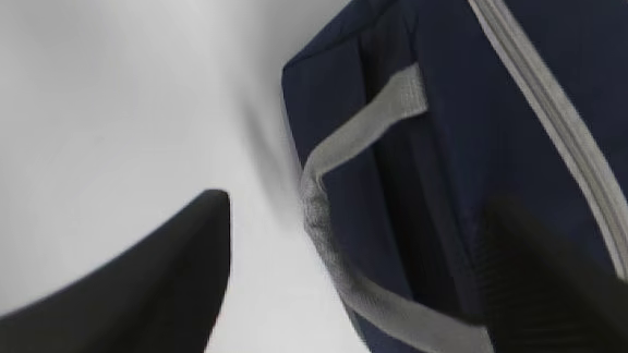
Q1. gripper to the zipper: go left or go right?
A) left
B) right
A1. B) right

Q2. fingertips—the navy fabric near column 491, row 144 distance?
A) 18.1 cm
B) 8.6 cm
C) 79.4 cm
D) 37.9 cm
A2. B) 8.6 cm

